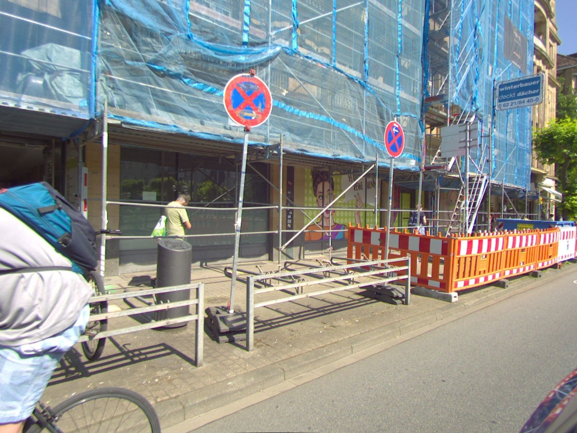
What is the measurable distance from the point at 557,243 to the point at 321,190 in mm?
6544

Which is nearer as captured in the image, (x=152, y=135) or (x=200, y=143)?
(x=152, y=135)

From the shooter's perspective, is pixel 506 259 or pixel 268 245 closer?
pixel 506 259

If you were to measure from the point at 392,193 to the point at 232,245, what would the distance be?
5804 mm

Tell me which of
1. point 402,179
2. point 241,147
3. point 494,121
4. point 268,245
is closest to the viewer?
point 241,147

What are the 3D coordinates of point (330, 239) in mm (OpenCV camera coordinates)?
(1334, 687, 11476)

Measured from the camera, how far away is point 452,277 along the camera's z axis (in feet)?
27.0

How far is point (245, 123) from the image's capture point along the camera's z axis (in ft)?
13.8

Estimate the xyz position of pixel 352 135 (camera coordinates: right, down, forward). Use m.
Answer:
(1.52, -1.88, 8.66)

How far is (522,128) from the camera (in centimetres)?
1713

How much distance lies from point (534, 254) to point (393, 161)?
12.9ft

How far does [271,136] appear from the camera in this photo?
7049mm

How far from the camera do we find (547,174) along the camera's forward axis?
989 inches

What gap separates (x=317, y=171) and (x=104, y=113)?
6831mm

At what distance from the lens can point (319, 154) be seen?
7.90 metres

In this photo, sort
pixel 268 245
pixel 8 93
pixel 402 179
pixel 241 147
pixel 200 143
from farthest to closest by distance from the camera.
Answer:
pixel 402 179, pixel 268 245, pixel 241 147, pixel 200 143, pixel 8 93

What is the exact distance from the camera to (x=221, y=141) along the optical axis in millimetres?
6662

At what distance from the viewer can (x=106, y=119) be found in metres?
5.08

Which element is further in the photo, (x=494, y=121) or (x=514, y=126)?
(x=514, y=126)

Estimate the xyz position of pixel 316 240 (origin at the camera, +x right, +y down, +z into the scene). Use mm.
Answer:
(858, 711, 11071)

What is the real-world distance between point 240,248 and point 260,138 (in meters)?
3.31

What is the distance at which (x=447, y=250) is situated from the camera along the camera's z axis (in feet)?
20.5

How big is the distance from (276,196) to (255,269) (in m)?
2.35
